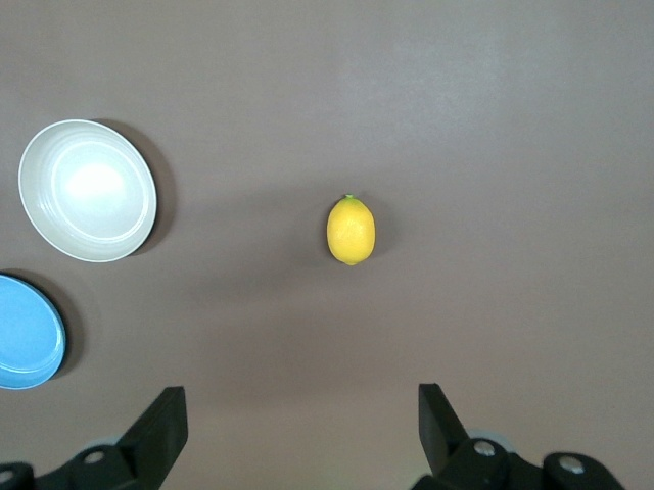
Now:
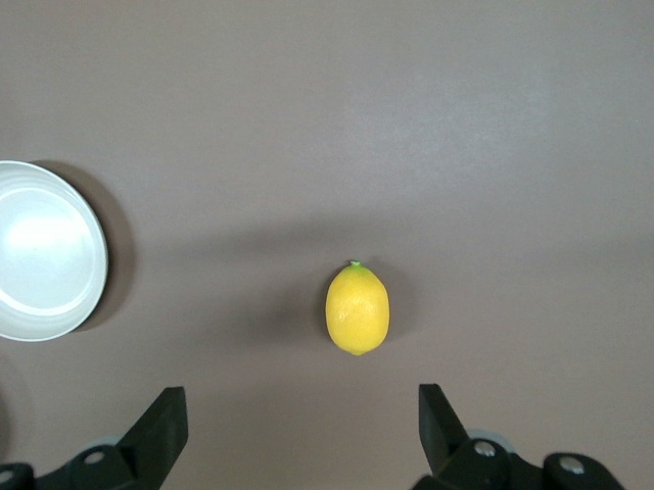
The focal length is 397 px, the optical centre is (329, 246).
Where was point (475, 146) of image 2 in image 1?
[441, 103]
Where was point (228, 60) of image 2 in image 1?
[247, 35]
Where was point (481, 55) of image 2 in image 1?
[446, 30]
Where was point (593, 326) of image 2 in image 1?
[530, 242]
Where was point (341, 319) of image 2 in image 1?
[339, 236]
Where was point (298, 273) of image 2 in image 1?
[305, 205]
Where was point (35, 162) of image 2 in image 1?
[95, 120]
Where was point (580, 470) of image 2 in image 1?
on the gripper
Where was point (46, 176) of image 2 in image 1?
[104, 131]
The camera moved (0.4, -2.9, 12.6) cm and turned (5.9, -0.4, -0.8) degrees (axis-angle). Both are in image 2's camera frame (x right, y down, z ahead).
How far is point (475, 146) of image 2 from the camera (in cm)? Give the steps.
In image 1: (441, 103)
Lens distortion: small
With the camera's turn undone = (441, 103) rotated by (-5.9, 0.4, 0.8) degrees = (442, 149)
Shift in x = 442 − 475 = -33 px
Pixels from centre = 442 − 329 = 113 px
Depth = (focal length × move right − pixels from centre × move ahead) / shift = (397 × 0.4 − 113 × 12.6) / (-33) = (158.8 − 1423.8) / (-33) = -1265 / (-33) = 38.3 cm
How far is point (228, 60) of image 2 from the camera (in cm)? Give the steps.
In image 1: (247, 35)
Lens distortion: small
With the camera's turn undone = (247, 35) rotated by (-5.9, 0.4, 0.8) degrees = (256, 84)
Shift in x = 256 − 228 = 28 px
Pixels from centre = 256 − 329 = -73 px
Depth = (focal length × move right − pixels from centre × move ahead) / shift = (397 × 0.4 − (-73) × 12.6) / 28 = (158.8 − (-919.8)) / 28 = 1078.6 / 28 = 38.5 cm
